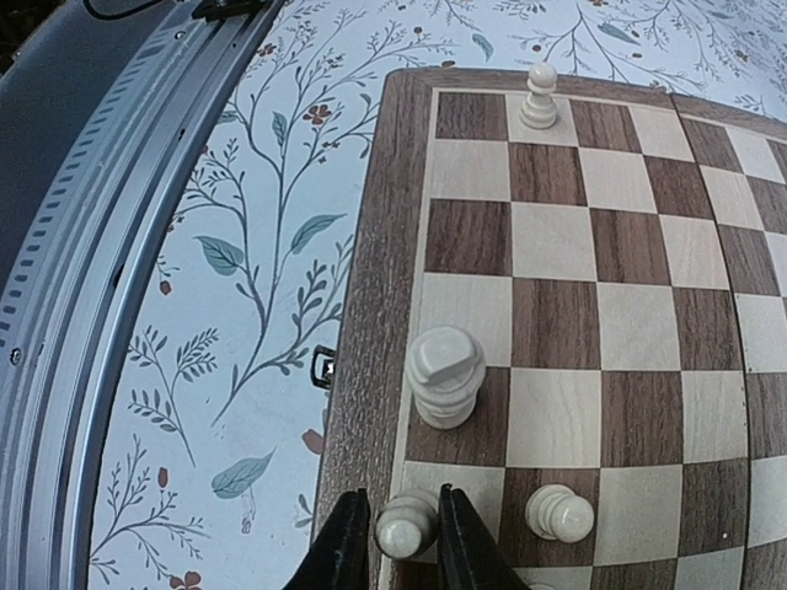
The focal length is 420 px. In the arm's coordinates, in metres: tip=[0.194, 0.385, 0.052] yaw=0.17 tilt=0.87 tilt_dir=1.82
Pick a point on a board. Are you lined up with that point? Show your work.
Board: at (605, 246)
Going straight down, the gripper lands at: (400, 506)
Gap right in the image ≈ 0.073 m
Gap up in the image ≈ 0.079 m
Image right, in the arm's axes = (cos(yaw), sin(yaw)) = (cos(0.17), sin(0.17)) = (0.986, 0.169)
Image up, in the arm's axes = (-sin(yaw), cos(yaw)) = (-0.169, 0.986)
Move = gap right × image right + gap up × image up = 0.073 × (0.986, 0.169) + 0.079 × (-0.169, 0.986) = (0.059, 0.090) m
New position = tip + move = (0.194, 0.385) + (0.059, 0.090) = (0.253, 0.475) m
Length of the move = √(0.059² + 0.090²) = 0.108 m
Lined up (within 0.02 m)? 0.108 ≥ 0.02, so no
